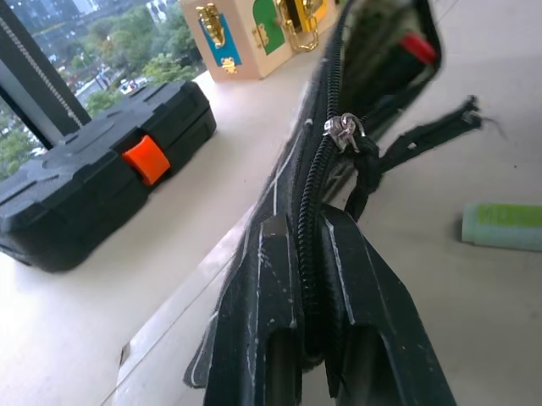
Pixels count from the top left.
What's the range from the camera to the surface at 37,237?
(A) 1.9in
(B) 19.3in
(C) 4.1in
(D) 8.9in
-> (D) 8.9in
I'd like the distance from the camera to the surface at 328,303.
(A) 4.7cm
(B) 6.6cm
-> (B) 6.6cm
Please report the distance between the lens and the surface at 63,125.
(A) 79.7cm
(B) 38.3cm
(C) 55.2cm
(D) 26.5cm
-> (C) 55.2cm
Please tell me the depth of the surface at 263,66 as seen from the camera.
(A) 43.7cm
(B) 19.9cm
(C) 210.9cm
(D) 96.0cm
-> (A) 43.7cm
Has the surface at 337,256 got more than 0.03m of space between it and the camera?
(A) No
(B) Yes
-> (B) Yes
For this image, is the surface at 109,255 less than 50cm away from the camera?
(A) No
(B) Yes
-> (B) Yes
